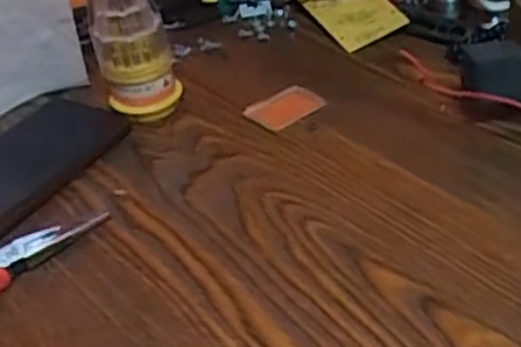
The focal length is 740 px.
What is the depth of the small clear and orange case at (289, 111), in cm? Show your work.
Opposite edges: (243, 114), (326, 103)
Real size ≈ 6.2 cm
Size in pixels = sqrt((326 - 243)^2 + (114 - 103)^2) = 84 px
Distance from the camera = focal length * real size / size in pixels = 740 * 6.2 / 84 = 54.6 cm
